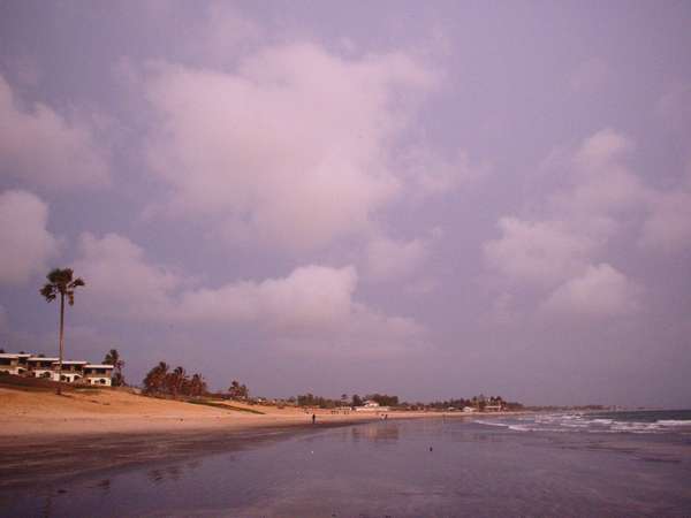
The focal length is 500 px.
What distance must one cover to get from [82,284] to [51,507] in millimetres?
54045

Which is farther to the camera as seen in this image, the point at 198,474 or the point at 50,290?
the point at 50,290

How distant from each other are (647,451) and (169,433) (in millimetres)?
38071

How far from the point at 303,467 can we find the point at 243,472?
145 inches

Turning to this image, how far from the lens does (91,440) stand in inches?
1309

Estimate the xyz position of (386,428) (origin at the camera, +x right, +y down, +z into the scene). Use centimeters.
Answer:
(572, 2376, 6938)

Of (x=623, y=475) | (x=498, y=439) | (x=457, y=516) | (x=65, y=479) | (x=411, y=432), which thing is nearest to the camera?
(x=457, y=516)

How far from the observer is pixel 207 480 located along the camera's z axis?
1994 centimetres

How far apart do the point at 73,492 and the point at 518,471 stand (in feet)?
65.8

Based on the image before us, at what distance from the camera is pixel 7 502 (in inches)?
571

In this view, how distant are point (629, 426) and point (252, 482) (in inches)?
3057

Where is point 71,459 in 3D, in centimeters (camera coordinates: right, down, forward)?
(-1292, 949, 2342)

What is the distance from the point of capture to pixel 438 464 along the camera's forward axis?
27578 millimetres

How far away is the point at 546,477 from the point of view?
76.1ft

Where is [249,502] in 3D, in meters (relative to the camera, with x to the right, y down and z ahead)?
(-3.14, 7.96, 16.22)

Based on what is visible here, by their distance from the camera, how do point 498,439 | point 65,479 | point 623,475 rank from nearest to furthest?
point 65,479 → point 623,475 → point 498,439

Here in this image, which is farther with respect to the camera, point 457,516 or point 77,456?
point 77,456

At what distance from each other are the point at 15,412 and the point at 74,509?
32.9 meters

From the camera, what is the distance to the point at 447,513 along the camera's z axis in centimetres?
1534

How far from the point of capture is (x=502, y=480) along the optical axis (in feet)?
72.5

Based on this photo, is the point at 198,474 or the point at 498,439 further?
the point at 498,439

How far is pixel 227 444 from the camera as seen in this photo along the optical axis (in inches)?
1415

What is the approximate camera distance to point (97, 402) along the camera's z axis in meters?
59.0
